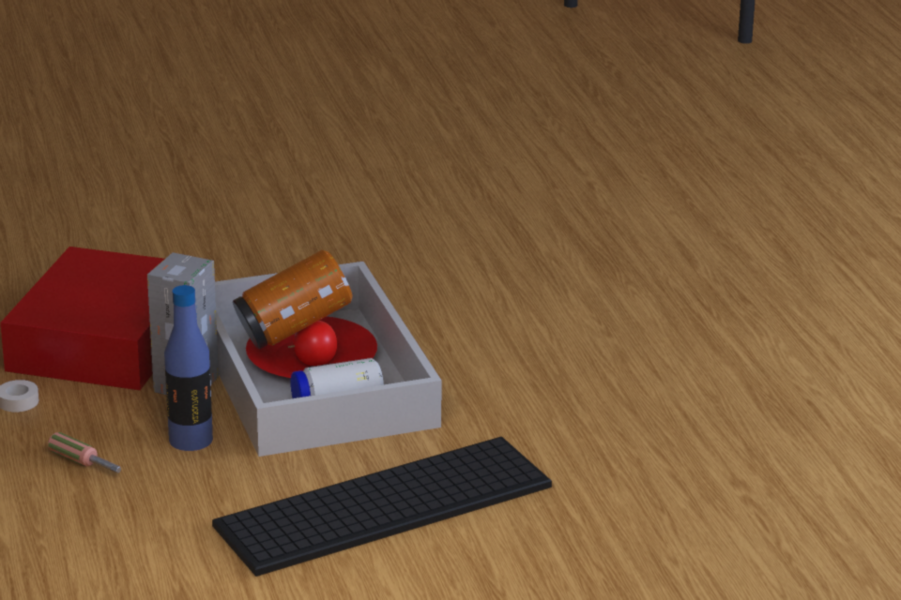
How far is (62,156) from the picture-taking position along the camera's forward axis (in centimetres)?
405.3

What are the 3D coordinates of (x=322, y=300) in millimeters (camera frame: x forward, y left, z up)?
(3320, 181, -1)

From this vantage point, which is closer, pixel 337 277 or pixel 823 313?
pixel 337 277

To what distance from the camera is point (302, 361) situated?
11.078ft

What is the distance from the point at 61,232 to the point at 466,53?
103.1 centimetres

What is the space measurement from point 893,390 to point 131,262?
1.14 metres

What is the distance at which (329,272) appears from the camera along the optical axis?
3320 mm

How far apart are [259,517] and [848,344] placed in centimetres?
97.8

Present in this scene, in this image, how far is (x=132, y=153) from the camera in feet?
13.34

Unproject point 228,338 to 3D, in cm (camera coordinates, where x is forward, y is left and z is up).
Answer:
(332.0, 31.4, -5.5)

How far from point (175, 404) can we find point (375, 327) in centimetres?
41.9

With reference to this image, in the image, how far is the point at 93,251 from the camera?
354.5 cm

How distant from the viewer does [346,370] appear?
3.26 meters

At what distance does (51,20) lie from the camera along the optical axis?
462.9 centimetres

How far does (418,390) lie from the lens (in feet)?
10.55

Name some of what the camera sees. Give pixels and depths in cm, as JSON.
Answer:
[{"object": "jar", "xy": [293, 299], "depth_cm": 330.8}, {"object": "keyboard", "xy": [379, 505], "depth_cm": 304.6}]

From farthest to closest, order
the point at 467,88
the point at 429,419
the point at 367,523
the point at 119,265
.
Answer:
the point at 467,88 → the point at 119,265 → the point at 429,419 → the point at 367,523

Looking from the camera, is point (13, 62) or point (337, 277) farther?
point (13, 62)
